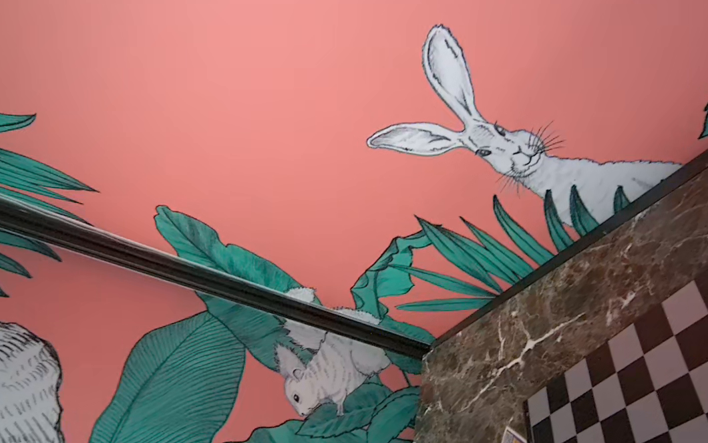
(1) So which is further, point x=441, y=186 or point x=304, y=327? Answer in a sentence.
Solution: Point x=304, y=327 is further.
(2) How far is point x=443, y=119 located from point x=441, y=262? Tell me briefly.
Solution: About 0.263 meters apart.
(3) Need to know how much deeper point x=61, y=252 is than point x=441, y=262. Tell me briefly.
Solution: About 0.152 meters further away.
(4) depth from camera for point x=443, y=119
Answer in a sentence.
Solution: That's 0.497 meters.
